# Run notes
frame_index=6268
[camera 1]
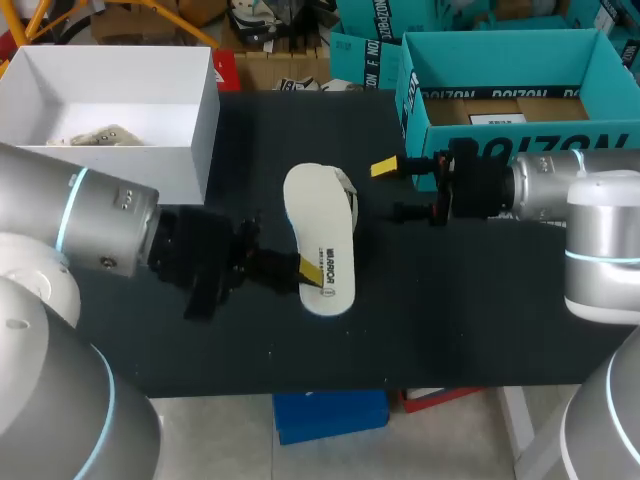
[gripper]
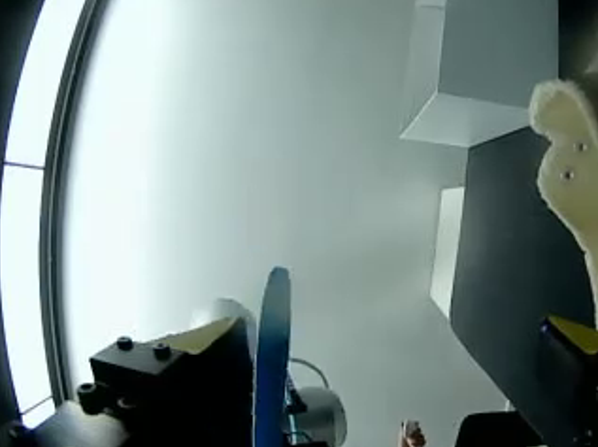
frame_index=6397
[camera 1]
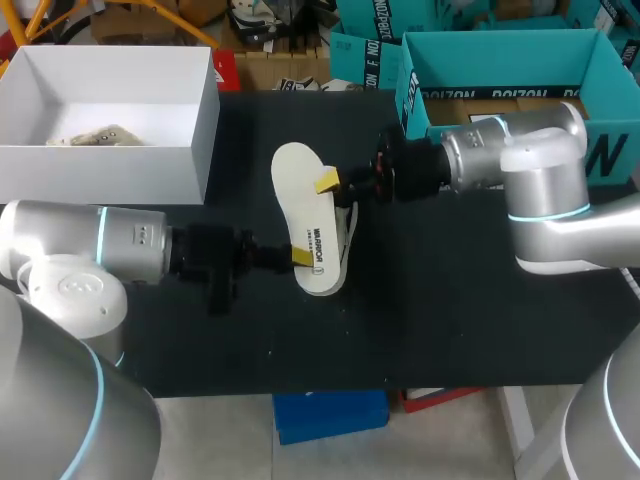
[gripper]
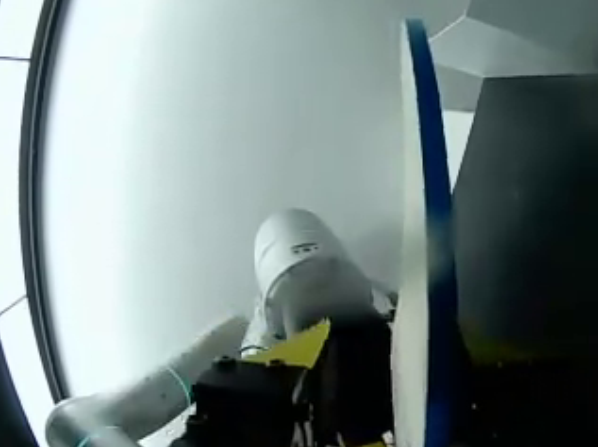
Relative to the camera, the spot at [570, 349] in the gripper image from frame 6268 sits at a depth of 0.08m.
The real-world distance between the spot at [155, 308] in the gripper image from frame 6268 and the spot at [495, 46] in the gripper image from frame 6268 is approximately 1.75m.
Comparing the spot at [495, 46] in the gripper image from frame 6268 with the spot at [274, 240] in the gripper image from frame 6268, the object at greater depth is the spot at [274, 240] in the gripper image from frame 6268.
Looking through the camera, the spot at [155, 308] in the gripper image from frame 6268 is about 1.74m away.
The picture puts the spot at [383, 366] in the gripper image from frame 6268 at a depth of 1.60m.
